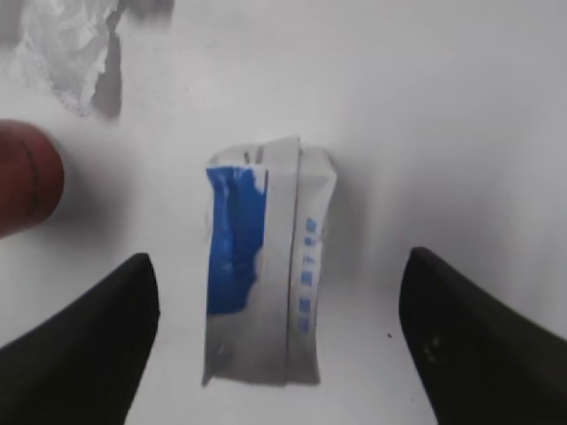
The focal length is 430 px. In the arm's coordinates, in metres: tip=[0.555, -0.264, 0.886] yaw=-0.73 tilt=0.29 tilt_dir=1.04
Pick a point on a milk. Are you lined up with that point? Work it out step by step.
Milk: at (265, 266)
Going straight down, the gripper lands at: (281, 283)
Gap right in the image ≈ -0.005 m
Gap up in the image ≈ 0.005 m
Image right, in the arm's axes = (cos(yaw), sin(yaw)) = (cos(-0.73), sin(-0.73)) = (0.745, -0.667)
Image up, in the arm's axes = (-sin(yaw), cos(yaw)) = (0.667, 0.745)
Move = gap right × image right + gap up × image up = -0.005 × (0.745, -0.667) + 0.005 × (0.667, 0.745) = (0.000, 0.007) m
New position = tip + move = (0.555, -0.264) + (0.000, 0.007) = (0.555, -0.257) m
Length of the move = √(0.000² + 0.007²) = 0.007 m
Lined up (within 0.02 m)? 0.007 < 0.02, so yes
